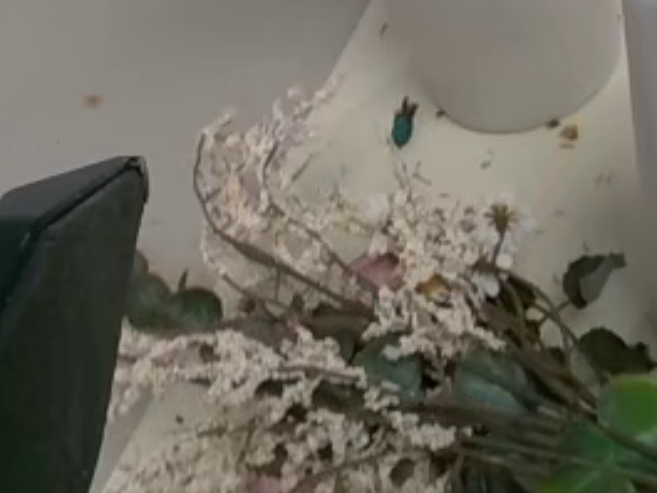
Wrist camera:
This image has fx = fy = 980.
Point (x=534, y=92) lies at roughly 33.5 cm from the camera.
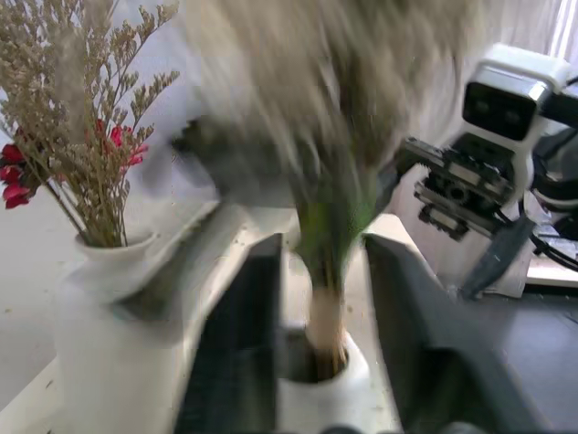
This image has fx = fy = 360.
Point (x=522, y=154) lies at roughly 20.7 cm from the camera.
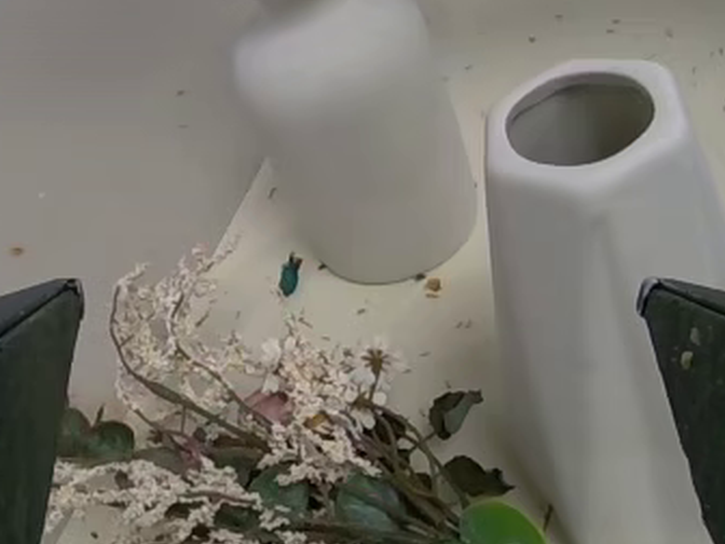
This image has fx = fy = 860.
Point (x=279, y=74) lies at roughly 29.2 cm from the camera.
